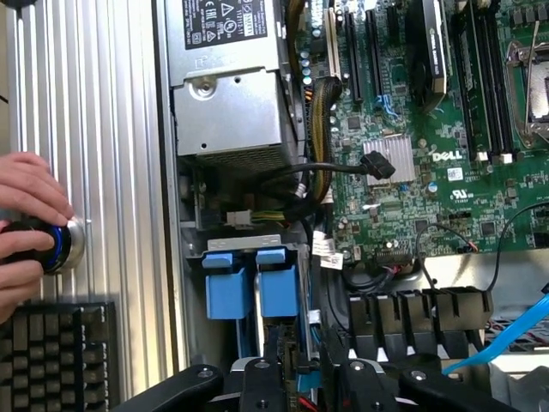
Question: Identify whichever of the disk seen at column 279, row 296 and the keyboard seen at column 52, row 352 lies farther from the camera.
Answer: The keyboard.

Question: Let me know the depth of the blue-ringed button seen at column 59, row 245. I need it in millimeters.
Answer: About 363 millimeters.

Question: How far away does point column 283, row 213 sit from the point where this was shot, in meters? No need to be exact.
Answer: About 0.27 meters.

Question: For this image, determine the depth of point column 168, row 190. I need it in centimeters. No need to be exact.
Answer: About 20 centimeters.

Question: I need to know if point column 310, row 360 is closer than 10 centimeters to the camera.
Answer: No.

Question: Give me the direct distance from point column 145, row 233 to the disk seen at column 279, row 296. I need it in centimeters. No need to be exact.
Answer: About 24 centimeters.

